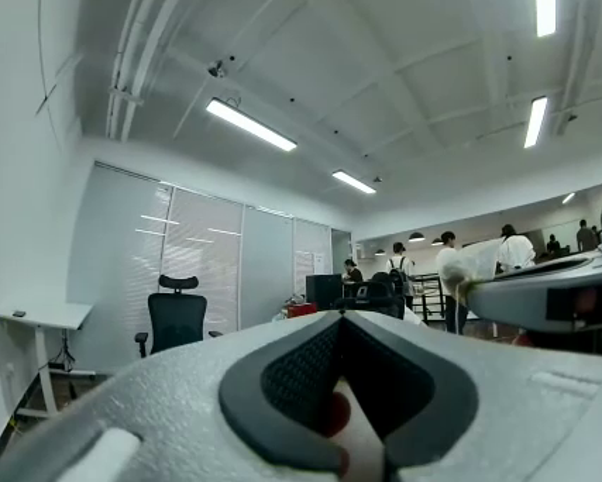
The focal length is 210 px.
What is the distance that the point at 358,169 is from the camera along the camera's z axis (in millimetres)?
4580

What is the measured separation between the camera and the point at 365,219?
5654 millimetres

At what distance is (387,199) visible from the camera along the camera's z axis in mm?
5271

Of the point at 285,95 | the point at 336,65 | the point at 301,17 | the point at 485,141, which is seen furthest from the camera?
the point at 485,141

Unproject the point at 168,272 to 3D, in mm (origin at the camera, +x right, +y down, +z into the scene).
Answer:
(-1722, 441, 2672)

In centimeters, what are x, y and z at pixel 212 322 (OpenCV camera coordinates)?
(-126.3, 114.9, 296.7)

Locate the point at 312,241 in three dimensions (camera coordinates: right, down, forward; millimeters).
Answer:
(232, 18, 4531)

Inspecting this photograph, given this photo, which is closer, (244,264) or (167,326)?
(167,326)

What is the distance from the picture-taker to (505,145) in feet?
10.23

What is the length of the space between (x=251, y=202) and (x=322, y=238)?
182.7 cm

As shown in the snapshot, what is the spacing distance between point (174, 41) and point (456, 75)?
3860 mm

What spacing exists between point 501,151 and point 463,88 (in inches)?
88.84

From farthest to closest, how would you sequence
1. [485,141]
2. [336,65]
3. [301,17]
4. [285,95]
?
1. [485,141]
2. [285,95]
3. [336,65]
4. [301,17]

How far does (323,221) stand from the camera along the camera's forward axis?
191.53 inches

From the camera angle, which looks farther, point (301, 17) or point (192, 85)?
point (192, 85)

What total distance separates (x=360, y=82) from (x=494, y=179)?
12.187 ft

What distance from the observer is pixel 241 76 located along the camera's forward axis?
243.1cm

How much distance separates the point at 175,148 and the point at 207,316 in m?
2.43

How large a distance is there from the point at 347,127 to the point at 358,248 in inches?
133.18

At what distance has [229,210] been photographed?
3.38 meters

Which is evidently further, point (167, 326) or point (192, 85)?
point (192, 85)

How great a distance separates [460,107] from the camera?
258.1 centimetres

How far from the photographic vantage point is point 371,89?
259.9 centimetres
